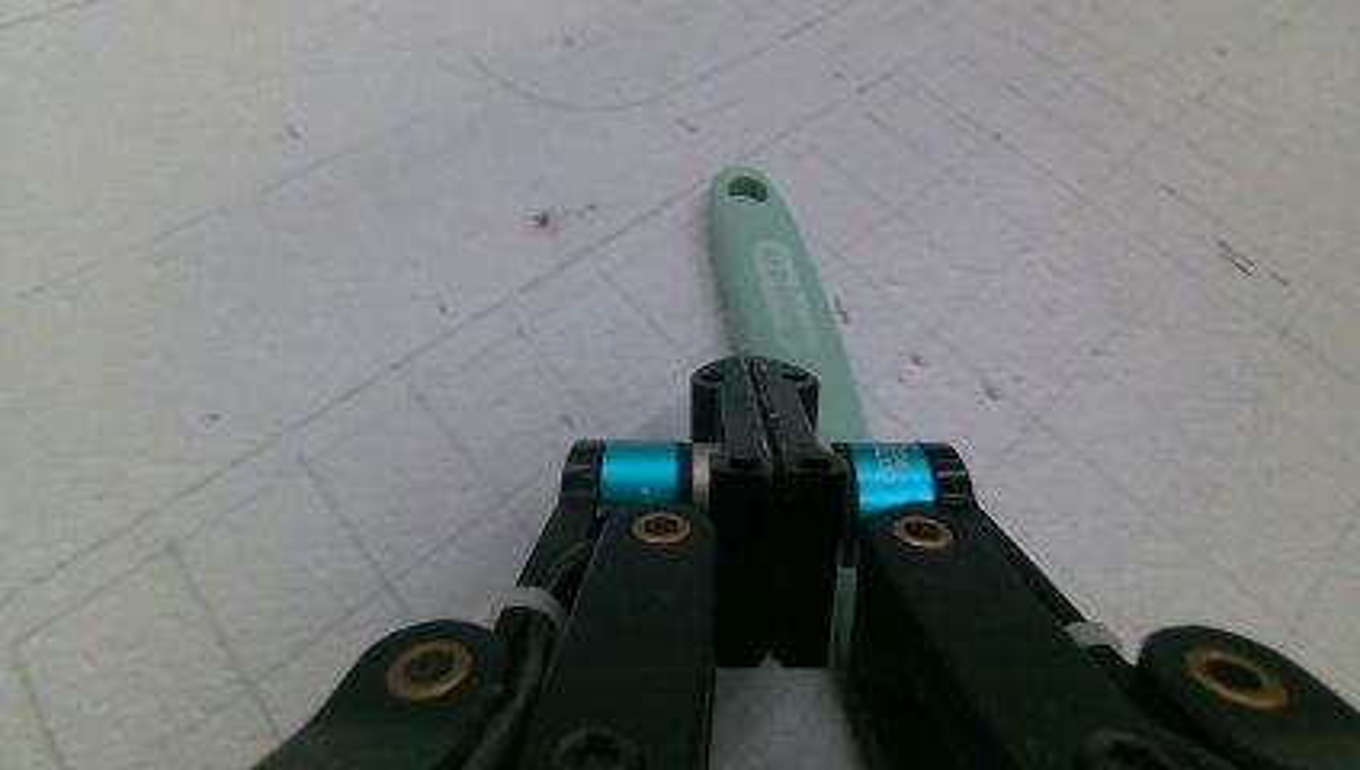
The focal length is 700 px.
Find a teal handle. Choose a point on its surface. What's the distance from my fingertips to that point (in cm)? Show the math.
Where the fingertips would meet: pixel (739, 431), depth ≈ 11.4 cm
Teal handle: pixel (781, 325), depth ≈ 11.0 cm
Ahead = object depth − fingertip depth = 11.0 − 11.4 = -0.4 cm
Right of the fingertips ≈ 0.6 cm
Down from the fingertips ≈ -1.7 cm
Straight-line distance = √(ahead² + right² + down²) = √((-0.4)² + 0.6² + (-1.7)²) = 1.8 cm
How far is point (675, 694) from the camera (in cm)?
4.8
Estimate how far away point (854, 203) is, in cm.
14.8
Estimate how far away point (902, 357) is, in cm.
12.8
